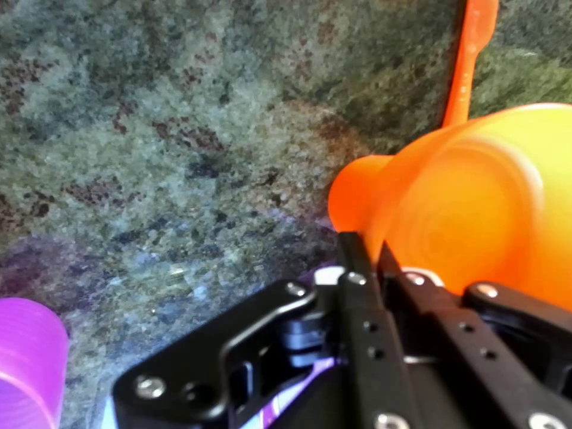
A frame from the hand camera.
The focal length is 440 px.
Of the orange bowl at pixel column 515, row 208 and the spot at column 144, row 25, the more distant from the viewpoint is the spot at column 144, row 25.
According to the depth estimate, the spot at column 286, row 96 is 25.8 cm from the camera.
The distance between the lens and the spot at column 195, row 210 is 26.1 cm.
